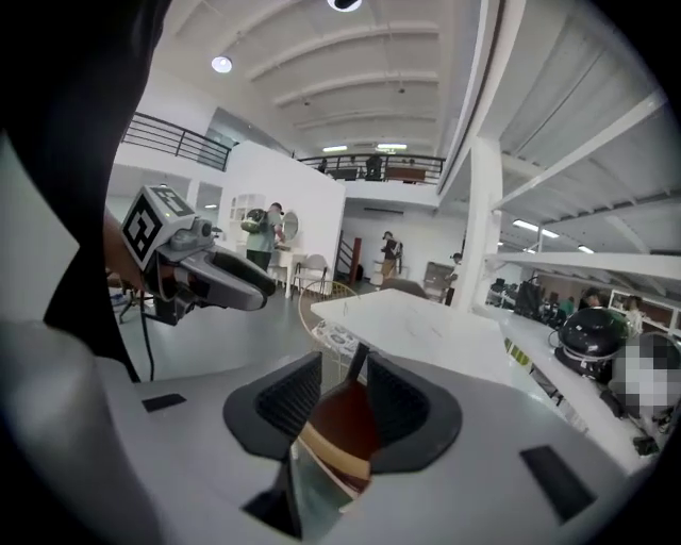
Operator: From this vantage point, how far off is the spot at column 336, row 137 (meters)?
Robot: about 5.269 meters
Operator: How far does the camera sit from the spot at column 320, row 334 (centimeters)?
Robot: about 89.0 centimeters
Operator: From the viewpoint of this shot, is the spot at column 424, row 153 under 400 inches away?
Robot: yes
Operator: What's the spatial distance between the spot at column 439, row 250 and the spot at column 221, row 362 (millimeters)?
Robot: about 5053 millimeters
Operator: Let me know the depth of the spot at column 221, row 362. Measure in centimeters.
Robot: about 99.8 centimeters
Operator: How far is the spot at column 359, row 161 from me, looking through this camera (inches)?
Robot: about 153.2 inches
